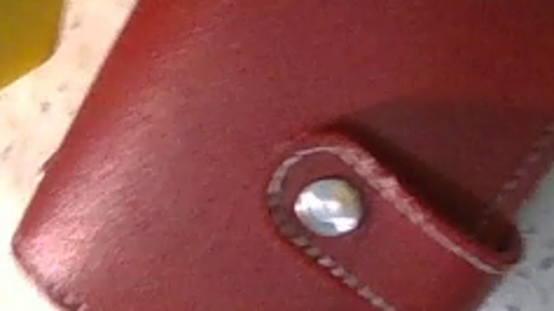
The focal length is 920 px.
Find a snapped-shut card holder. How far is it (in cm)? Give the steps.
Position in the image: (302, 75)
Endpoints: (132, 12), (513, 265)
Size in the image = √((513 − 132)² + (265 − 12)²) = 457 px
True size ≈ 7.7 cm
Depth = focal length × true size / size in the image = 920 × 7.7 / 457 = 15.5 cm
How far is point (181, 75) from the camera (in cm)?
15.5
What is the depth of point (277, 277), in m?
0.156
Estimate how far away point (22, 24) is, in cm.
13.3
